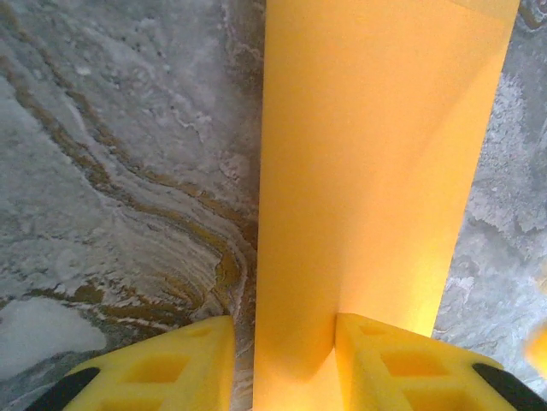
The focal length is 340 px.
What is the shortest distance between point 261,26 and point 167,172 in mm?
36

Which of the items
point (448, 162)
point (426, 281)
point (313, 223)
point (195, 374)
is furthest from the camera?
point (426, 281)

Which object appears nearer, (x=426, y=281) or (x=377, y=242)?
(x=377, y=242)

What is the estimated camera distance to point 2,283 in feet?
0.20

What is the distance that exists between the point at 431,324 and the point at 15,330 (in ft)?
0.50

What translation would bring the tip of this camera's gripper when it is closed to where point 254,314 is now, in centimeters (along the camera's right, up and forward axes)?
(-0.8, 0.4, 0.4)

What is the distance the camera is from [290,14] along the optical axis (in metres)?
0.07

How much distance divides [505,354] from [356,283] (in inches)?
7.47

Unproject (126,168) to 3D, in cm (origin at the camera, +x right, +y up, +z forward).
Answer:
(-2.9, 0.7, 6.5)

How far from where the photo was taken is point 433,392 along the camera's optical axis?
57mm

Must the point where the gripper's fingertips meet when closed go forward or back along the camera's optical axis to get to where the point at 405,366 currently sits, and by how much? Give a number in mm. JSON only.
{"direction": "back", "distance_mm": 22}

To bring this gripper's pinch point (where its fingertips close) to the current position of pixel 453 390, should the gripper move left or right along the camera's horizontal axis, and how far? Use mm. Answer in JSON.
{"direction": "right", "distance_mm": 29}

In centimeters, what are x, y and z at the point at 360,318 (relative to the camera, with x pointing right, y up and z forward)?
(2.1, -2.8, 8.5)

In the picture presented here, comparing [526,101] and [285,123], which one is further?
[526,101]

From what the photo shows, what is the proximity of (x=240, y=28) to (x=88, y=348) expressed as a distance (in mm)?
76

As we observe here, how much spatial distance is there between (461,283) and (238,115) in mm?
138

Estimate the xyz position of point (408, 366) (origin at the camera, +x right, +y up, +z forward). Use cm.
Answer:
(2.8, -3.4, 7.1)

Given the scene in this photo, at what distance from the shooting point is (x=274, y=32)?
70 mm

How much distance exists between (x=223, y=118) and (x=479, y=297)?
166 millimetres

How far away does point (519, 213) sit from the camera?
0.526ft

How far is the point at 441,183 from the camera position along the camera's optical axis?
0.12m

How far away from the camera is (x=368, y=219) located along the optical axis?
0.340 ft

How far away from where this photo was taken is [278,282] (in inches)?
3.70

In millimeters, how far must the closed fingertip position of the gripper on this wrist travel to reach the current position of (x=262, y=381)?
27

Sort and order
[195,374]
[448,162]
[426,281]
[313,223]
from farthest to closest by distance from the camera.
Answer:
[426,281], [448,162], [313,223], [195,374]

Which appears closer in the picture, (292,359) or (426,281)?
(292,359)

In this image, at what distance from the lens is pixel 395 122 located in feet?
0.32
